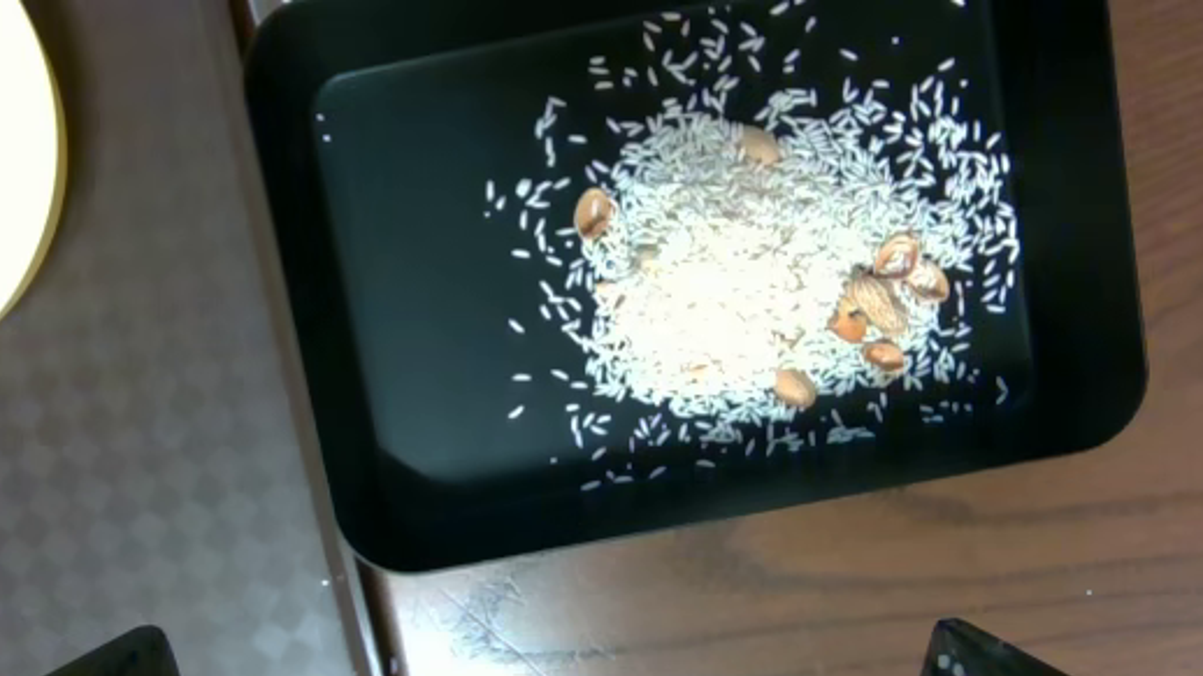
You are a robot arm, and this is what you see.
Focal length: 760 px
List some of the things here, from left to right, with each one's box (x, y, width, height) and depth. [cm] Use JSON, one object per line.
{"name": "black rectangular tray", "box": [246, 0, 901, 571], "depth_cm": 27.3}
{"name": "brown nut", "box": [574, 188, 41, 54], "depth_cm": 27.6}
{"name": "brown nut", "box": [741, 125, 42, 40], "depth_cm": 27.3}
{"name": "brown nut", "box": [773, 369, 44, 40], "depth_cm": 28.1}
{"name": "brown nut", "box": [829, 309, 37, 35], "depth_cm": 27.9}
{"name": "brown nut", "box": [845, 274, 63, 63], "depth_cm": 27.8}
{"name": "brown nut", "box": [864, 341, 42, 33], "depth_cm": 28.1}
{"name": "brown nut", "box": [873, 232, 47, 47], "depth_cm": 27.7}
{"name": "brown nut", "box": [906, 260, 44, 44], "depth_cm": 27.8}

